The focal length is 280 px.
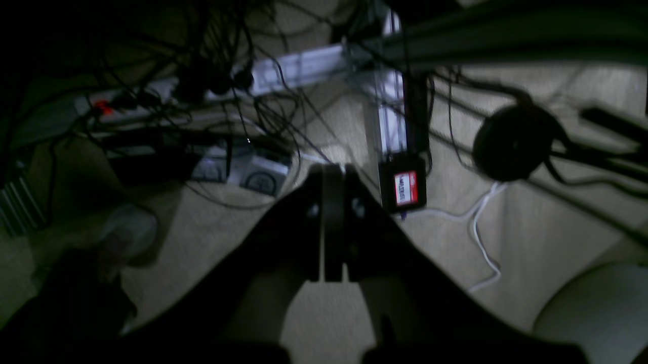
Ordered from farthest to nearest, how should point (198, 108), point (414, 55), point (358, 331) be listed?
1. point (358, 331)
2. point (198, 108)
3. point (414, 55)

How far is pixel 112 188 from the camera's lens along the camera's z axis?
22.77 inches

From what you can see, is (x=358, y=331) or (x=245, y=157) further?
(x=358, y=331)

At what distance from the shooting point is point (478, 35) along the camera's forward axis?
263 millimetres

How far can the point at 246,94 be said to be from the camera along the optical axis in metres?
0.49

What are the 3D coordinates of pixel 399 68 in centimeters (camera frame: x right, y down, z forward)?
(11.5, -19.3, 45.5)

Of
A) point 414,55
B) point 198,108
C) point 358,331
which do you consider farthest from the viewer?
point 358,331

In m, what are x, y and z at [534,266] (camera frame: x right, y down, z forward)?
(0.698, 0.277, 0.927)

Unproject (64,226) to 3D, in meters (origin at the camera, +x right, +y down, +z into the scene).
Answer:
(-0.583, 0.091, 0.595)

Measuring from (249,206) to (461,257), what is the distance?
68.5 centimetres

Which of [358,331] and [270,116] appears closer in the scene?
[270,116]

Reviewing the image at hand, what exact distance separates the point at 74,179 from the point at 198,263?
0.31m

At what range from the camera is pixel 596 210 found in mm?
875

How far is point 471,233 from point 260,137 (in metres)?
0.69

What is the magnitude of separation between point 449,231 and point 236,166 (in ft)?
2.13

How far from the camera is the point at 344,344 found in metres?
0.86

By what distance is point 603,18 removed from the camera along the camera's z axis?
0.16 metres

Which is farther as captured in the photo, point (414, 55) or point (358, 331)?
point (358, 331)

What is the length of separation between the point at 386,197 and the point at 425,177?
0.322ft

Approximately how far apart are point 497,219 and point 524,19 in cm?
76.9

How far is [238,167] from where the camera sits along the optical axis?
0.58 metres

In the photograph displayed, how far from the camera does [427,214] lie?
818 mm

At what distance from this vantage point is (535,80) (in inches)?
27.30
